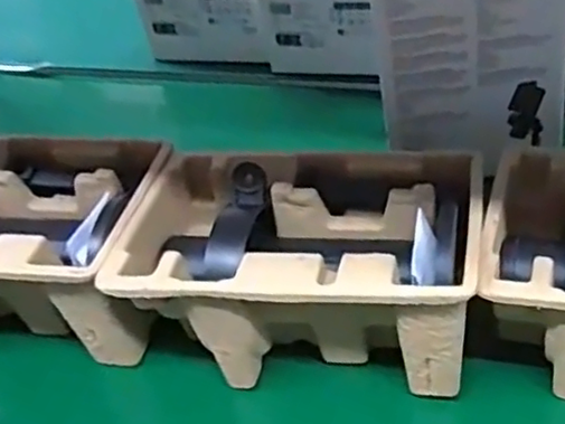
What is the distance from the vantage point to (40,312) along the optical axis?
1.807ft

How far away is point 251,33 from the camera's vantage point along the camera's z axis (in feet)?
2.625

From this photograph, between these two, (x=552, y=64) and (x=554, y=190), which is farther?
(x=552, y=64)

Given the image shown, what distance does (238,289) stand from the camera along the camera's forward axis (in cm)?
41.4

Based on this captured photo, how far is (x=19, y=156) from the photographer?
0.575 metres

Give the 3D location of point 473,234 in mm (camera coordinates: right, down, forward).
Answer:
(115, 13, 409)

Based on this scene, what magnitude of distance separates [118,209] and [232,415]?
174mm

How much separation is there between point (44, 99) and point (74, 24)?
21.40 inches

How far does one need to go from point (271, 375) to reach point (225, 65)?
42.6cm

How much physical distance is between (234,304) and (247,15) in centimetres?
45.6

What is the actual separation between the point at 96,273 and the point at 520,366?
283mm

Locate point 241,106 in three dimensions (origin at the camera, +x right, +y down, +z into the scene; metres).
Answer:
(-0.048, -0.135, 0.949)

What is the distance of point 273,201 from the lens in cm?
47.9

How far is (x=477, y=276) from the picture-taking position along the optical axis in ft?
1.244

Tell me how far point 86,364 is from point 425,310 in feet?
0.982

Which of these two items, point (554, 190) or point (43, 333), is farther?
point (43, 333)

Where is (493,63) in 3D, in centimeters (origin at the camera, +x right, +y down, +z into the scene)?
(16.7, -11.6, 54.0)

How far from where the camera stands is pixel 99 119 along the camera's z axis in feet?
3.098

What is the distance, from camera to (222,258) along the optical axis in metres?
0.452

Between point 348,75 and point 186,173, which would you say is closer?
point 186,173

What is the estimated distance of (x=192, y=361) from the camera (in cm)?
55.3

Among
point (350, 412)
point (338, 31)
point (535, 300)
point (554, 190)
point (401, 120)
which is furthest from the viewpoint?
point (338, 31)

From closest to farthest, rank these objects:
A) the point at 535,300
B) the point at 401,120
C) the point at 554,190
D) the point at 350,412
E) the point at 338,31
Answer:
the point at 535,300
the point at 554,190
the point at 350,412
the point at 401,120
the point at 338,31
